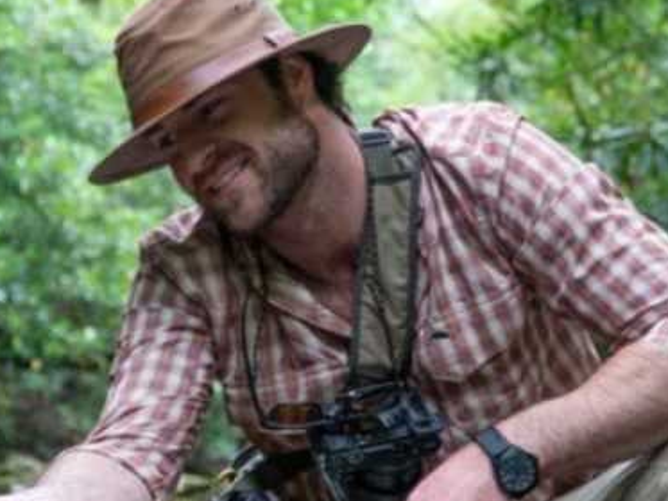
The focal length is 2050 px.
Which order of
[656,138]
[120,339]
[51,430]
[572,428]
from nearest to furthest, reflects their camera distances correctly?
[572,428] < [120,339] < [656,138] < [51,430]

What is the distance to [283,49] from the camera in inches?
154

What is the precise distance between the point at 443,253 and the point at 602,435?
22.9 inches

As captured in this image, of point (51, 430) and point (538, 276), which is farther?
point (51, 430)

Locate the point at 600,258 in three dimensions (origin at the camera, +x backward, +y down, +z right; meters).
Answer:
(-3.88, 0.02, 0.51)

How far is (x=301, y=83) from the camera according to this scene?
4.06 metres

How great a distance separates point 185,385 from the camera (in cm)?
413

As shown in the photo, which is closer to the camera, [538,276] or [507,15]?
[538,276]

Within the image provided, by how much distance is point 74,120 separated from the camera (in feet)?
57.5

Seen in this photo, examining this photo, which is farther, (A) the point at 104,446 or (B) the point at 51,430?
(B) the point at 51,430

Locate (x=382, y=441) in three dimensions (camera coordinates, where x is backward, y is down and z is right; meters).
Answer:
(-3.94, 0.37, 0.09)

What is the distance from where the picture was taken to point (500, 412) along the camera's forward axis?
4071 mm

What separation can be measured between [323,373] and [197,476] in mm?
9374

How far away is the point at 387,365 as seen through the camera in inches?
159

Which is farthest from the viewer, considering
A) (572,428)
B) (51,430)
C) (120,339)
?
(51,430)

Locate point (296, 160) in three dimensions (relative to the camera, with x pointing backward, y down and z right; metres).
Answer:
(-3.96, -0.17, -0.07)

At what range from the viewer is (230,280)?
164 inches

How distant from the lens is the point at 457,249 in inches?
160

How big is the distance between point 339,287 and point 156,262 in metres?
0.39

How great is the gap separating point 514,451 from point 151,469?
0.80 m

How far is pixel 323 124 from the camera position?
13.3 feet

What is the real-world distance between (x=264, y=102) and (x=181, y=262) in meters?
0.40

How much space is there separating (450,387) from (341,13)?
2292 centimetres
